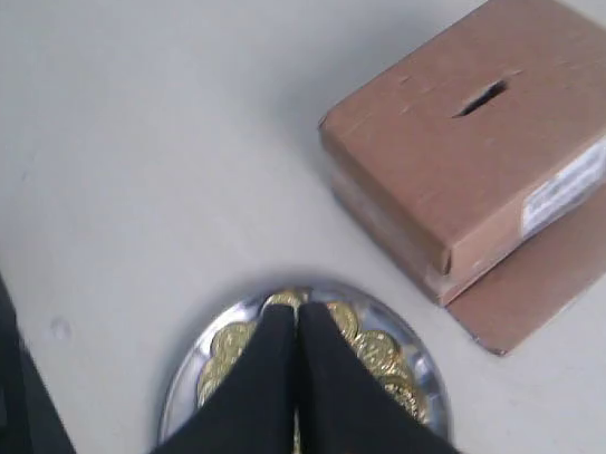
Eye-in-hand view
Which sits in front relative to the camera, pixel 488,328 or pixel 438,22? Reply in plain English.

Pixel 488,328 sits closer.

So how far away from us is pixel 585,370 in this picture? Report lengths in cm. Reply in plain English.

I'd estimate 38.8 cm.

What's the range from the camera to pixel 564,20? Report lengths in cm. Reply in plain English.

I'd estimate 39.7 cm.

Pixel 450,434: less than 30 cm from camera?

No.

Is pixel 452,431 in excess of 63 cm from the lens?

No.

